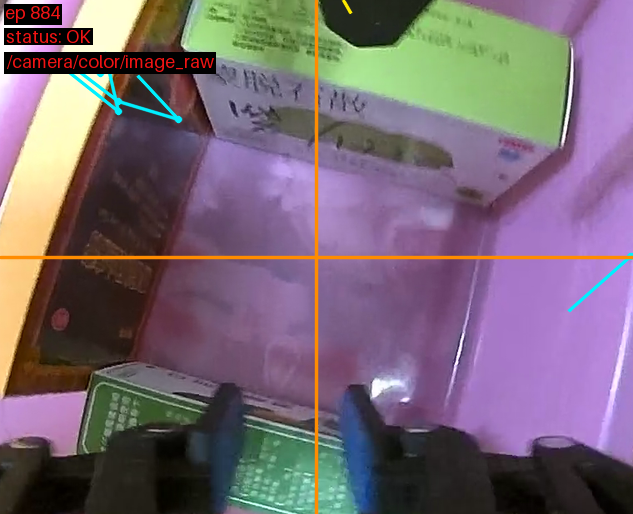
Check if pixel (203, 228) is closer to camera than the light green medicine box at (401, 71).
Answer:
No.
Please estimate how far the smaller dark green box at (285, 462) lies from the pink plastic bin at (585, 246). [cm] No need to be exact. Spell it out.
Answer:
Eleven centimetres.
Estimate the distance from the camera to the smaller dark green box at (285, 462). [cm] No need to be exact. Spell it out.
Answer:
Nineteen centimetres.
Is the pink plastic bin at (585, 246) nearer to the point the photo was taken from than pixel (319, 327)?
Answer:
Yes.
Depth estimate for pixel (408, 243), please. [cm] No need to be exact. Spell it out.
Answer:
Twenty-six centimetres.
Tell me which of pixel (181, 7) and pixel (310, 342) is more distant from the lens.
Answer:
Pixel (310, 342).
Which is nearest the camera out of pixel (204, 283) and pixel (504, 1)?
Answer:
Pixel (504, 1).
